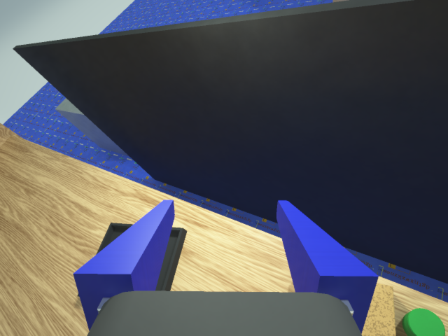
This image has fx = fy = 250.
- jaw alignment to the cylinder: right 207 mm; down 157 mm
- fingertip-to-spot at (223, 278) lateral offset: left 3 mm
- jaws-to-spot at (324, 40) translation: right 150 mm; up 131 mm; forward 277 mm
